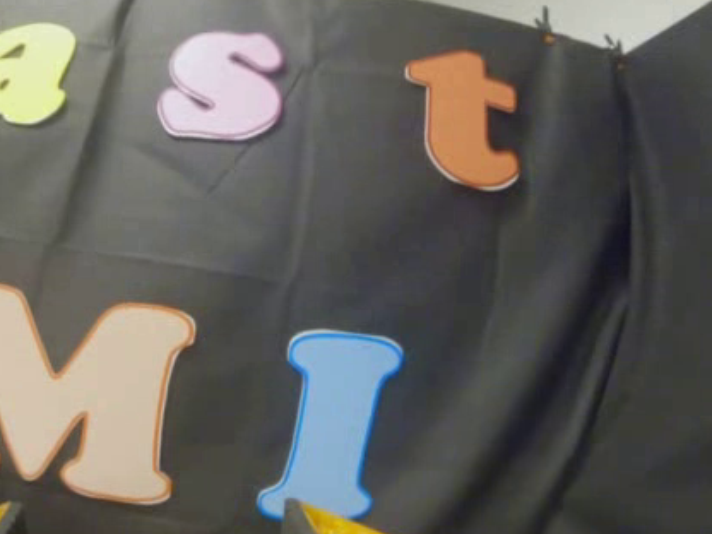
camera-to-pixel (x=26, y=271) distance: 635 mm
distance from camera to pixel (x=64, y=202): 665 mm
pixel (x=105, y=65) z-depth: 723 mm
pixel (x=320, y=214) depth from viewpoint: 742 mm
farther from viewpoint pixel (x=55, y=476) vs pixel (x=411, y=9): pixel (x=411, y=9)
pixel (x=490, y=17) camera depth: 866 mm
